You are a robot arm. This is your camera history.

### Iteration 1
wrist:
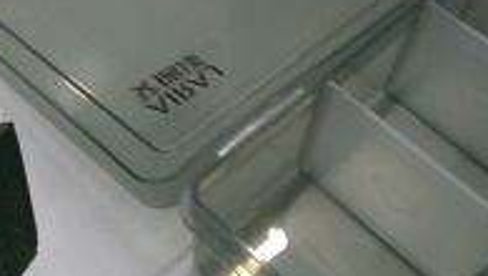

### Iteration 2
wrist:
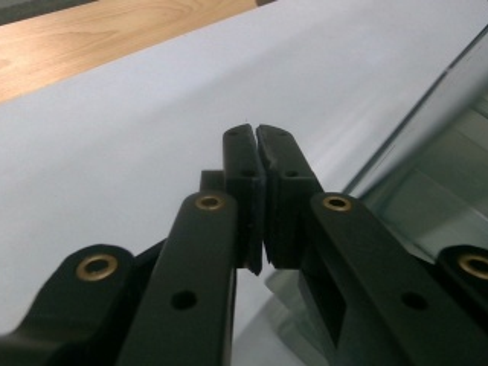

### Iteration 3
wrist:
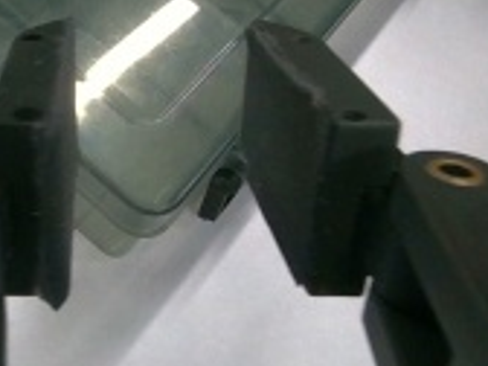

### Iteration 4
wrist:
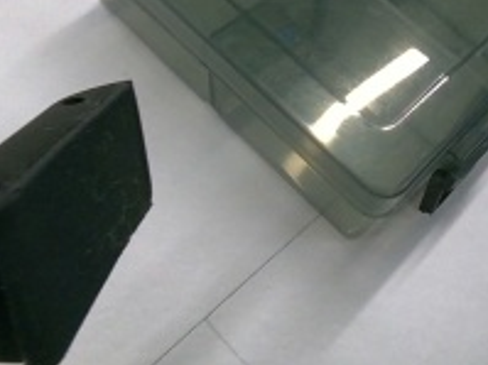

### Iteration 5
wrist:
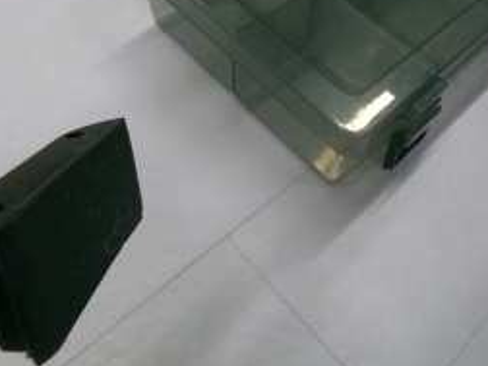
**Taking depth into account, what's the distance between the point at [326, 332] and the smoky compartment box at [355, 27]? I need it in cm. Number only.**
11.8

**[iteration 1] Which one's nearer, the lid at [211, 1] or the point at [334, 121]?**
point at [334, 121]

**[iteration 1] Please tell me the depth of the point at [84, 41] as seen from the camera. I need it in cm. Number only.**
19.4

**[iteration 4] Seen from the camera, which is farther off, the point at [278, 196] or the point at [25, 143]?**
point at [278, 196]

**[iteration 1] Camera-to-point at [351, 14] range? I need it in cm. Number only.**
21.9

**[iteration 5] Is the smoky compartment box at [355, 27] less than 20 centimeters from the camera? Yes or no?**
Yes.

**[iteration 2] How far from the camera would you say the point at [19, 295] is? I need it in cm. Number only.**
13.1

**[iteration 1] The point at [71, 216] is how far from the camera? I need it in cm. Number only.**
15.7

